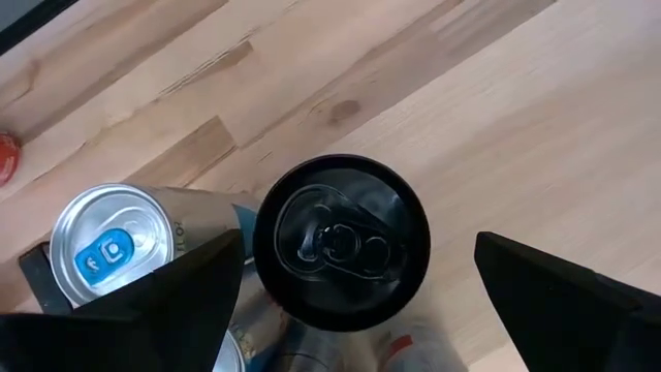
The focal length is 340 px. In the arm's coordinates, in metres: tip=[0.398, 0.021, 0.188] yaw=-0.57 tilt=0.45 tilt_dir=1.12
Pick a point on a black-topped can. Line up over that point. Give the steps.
Black-topped can: pixel (341, 239)
Going straight down, the gripper lands at: (369, 242)
Error right in the picture ≈ -0.009 m
Error up in the picture ≈ 0.001 m
Picture right, in the arm's axes = (cos(yaw), sin(yaw)) = (cos(-0.57), sin(-0.57)) = (0.842, -0.540)
Picture up, in the arm's axes = (-sin(yaw), cos(yaw)) = (0.540, 0.842)
Move = error right * picture right + error up * picture up = -0.009 * (0.842, -0.540) + 0.001 * (0.540, 0.842) = (-0.007, 0.006) m
New position = tip + move = (0.398, 0.021) + (-0.007, 0.006) = (0.391, 0.027) m
Distance to move = sqrt((-0.007)^2 + 0.006^2) = 0.009 m
Already lined up (within 0.02 m)? 0.009 < 0.02, so yes
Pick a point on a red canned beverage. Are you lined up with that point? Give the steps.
Red canned beverage: pixel (10, 149)
Going straight down, the gripper lands at: (369, 242)
Error right in the picture ≈ -0.337 m
Error up in the picture ≈ 0.069 m
Picture right, in the arm's axes = (cos(yaw), sin(yaw)) = (cos(-0.57), sin(-0.57)) = (0.842, -0.540)
Picture up, in the arm's axes = (-sin(yaw), cos(yaw)) = (0.540, 0.842)
Move = error right * picture right + error up * picture up = -0.337 * (0.842, -0.540) + 0.069 * (0.540, 0.842) = (-0.246, 0.240) m
New position = tip + move = (0.398, 0.021) + (-0.246, 0.240) = (0.152, 0.261) m
Distance to move = sqrt((-0.246)^2 + 0.240^2) = 0.344 m
Lined up (within 0.02 m)? 0.344 >= 0.02, so no
